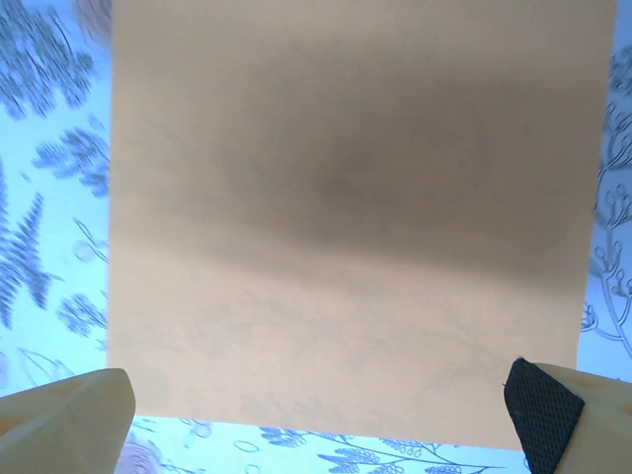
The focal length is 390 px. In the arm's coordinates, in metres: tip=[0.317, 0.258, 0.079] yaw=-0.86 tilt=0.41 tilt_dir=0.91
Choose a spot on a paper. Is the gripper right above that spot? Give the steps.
Paper: at (354, 182)
Spot straight below the gripper: (335, 317)
Offset right in the picture: about 0.008 m
Offset up in the picture: about 0.055 m
Picture right, in the arm's axes = (cos(yaw), sin(yaw)) = (cos(-0.86), sin(-0.86)) = (0.652, -0.758)
Picture up, in the arm's axes = (-sin(yaw), cos(yaw)) = (0.758, 0.652)
Move = offset right * picture right + offset up * picture up = 0.008 * (0.652, -0.758) + 0.055 * (0.758, 0.652) = (0.047, 0.030) m
Goal = tip + move = (0.317, 0.258) + (0.047, 0.030) = (0.364, 0.288) m
Length of the move = sqrt(0.047^2 + 0.030^2) = 0.056 m
Lined up (within 0.02 m)? 0.056 >= 0.02, so no
